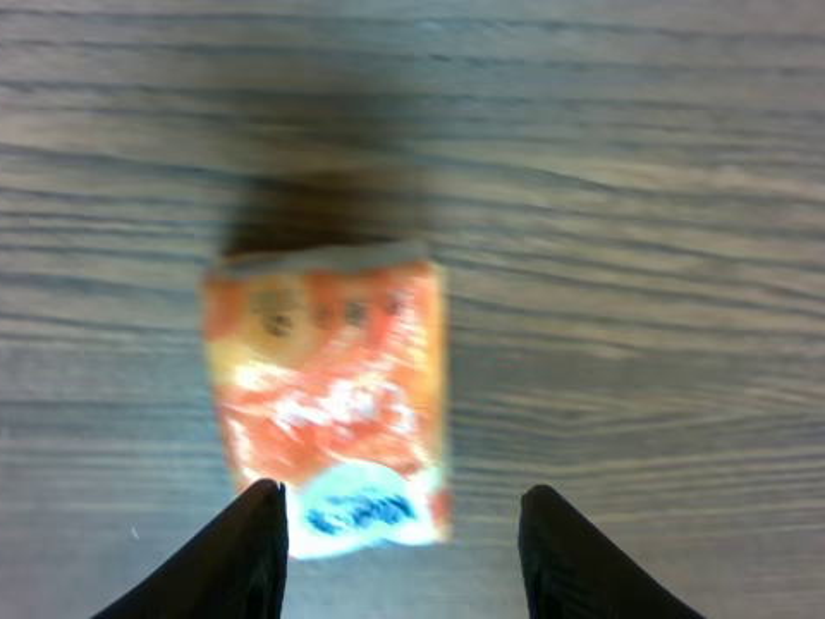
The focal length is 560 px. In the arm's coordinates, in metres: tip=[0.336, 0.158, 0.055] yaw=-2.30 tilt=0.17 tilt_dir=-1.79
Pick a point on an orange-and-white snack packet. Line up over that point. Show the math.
Orange-and-white snack packet: at (323, 317)
Spot straight below the gripper: (388, 414)
Gap right in the image ≈ -0.014 m
Gap up in the image ≈ 0.023 m
Image right, in the arm's axes = (cos(yaw), sin(yaw)) = (cos(-2.30), sin(-2.30)) = (-0.666, -0.746)
Image up, in the arm's axes = (-sin(yaw), cos(yaw)) = (0.746, -0.666)
Move = gap right × image right + gap up × image up = -0.014 × (-0.666, -0.746) + 0.023 × (0.746, -0.666) = (0.026, -0.005) m
New position = tip + move = (0.336, 0.158) + (0.026, -0.005) = (0.362, 0.153) m
Length of the move = √(0.026² + (-0.005)²) = 0.026 m
Already lined up (within 0.02 m)? 0.026 ≥ 0.02, so no
